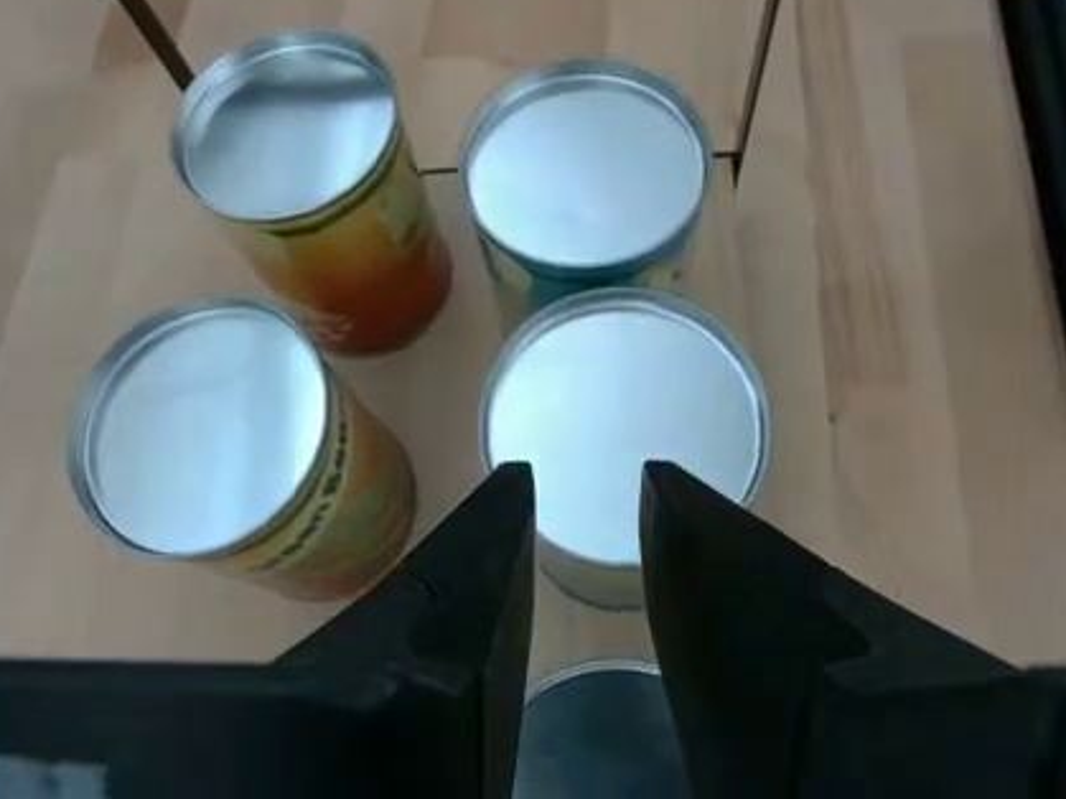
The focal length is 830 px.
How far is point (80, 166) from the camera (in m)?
0.424
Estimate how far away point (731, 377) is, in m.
0.197
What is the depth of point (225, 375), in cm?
21.0
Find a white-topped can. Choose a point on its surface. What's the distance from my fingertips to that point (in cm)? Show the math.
Where the fingertips would meet: pixel (582, 492), depth ≈ 11.0 cm
White-topped can: pixel (586, 171), depth ≈ 22.3 cm
Ahead = object depth - fingertip depth = 22.3 - 11.0 = 11.3 cm
Right of the fingertips ≈ 1.2 cm
Down from the fingertips ≈ -6.7 cm
Distance = √(ahead² + right² + down²) = √(11.3² + 1.2² + (-6.7)²) = 13.2 cm
